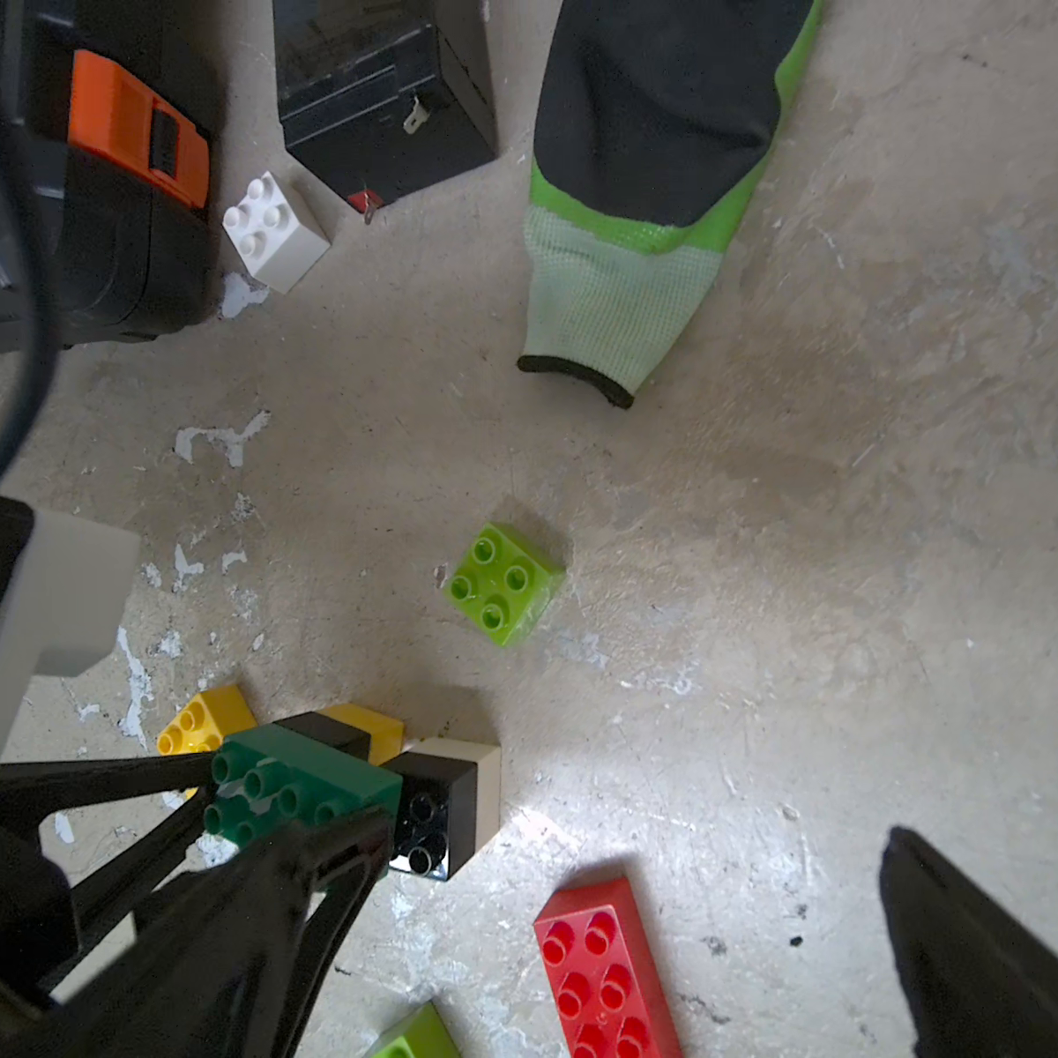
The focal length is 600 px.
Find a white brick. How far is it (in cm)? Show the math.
Position in the image: (272, 229)
Endpoints: (243, 265), (303, 201)
Size in the image = √((303 − 243)² + (265 − 201)²) = 88 px
Actual size ≈ 3.8 cm
Depth = focal length × actual size ÷ size in the image = 600 × 3.8 ÷ 88 = 25.9 cm
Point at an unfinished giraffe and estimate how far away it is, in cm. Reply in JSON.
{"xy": [439, 807], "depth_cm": 20.0}
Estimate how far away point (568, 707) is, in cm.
22.9
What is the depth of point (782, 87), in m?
0.196
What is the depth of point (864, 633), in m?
0.198
